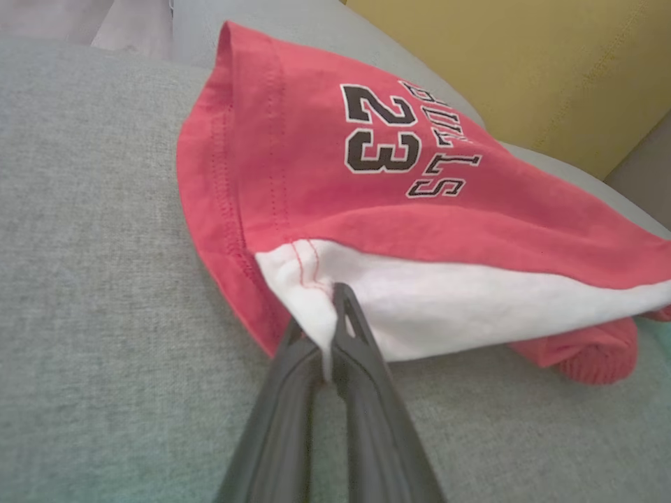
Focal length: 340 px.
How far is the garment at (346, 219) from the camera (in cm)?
13.9
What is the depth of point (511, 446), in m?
0.12
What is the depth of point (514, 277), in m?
0.13
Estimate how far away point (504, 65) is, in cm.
68.7
